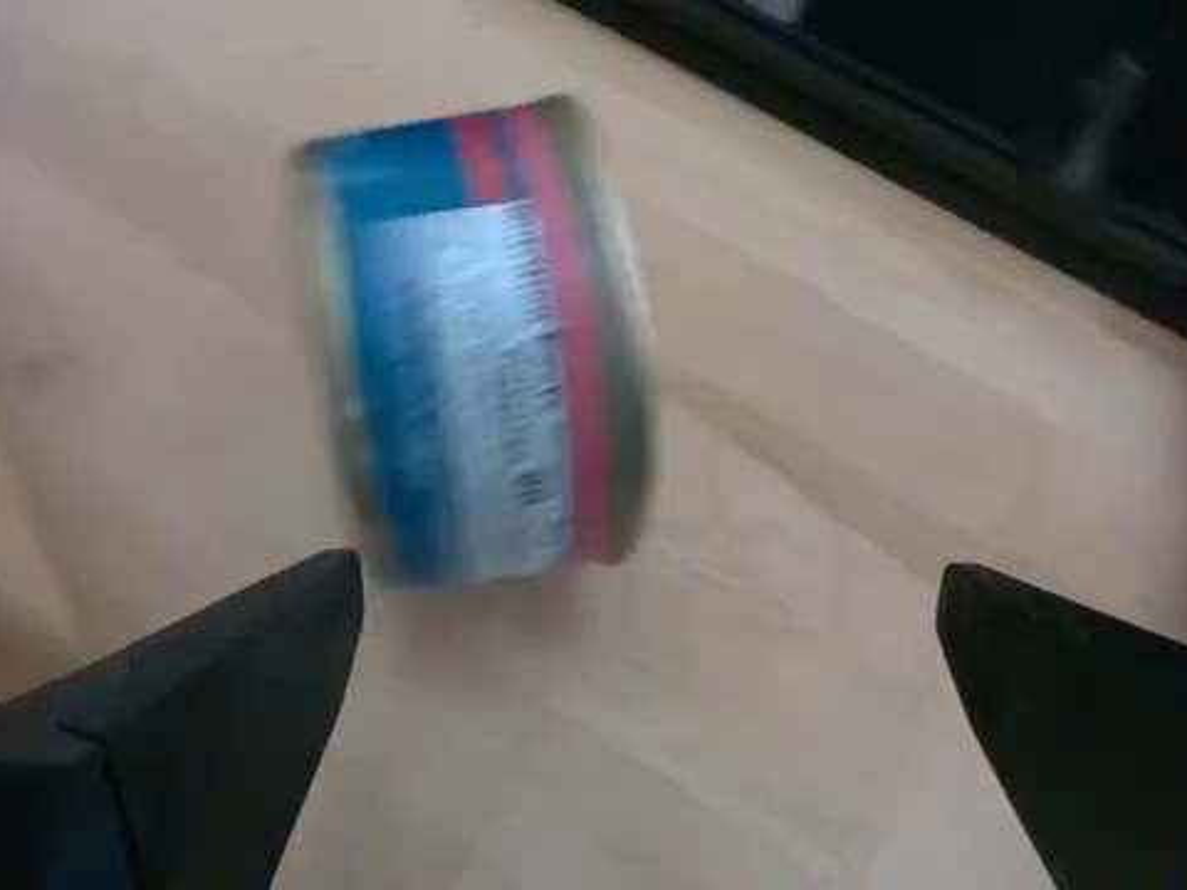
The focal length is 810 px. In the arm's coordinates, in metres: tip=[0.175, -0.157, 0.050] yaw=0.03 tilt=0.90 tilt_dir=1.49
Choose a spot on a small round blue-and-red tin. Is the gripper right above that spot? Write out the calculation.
Small round blue-and-red tin: pixel (478, 347)
Where the gripper would land: (597, 698)
Offset right in the image ≈ -0.027 m
Offset up in the image ≈ 0.028 m
Image right, in the arm's axes = (cos(yaw), sin(yaw)) = (cos(0.03), sin(0.03)) = (1.000, 0.030)
Image up, in the arm's axes = (-sin(yaw), cos(yaw)) = (-0.030, 1.000)
Move = offset right * image right + offset up * image up = -0.027 * (1.000, 0.030) + 0.028 * (-0.030, 1.000) = (-0.028, 0.027) m
Goal = tip + move = (0.175, -0.157) + (-0.028, 0.027) = (0.147, -0.130) m
Distance to move = sqrt((-0.028)^2 + 0.027^2) = 0.039 m
Lined up (within 0.02 m)? 0.039 >= 0.02, so no
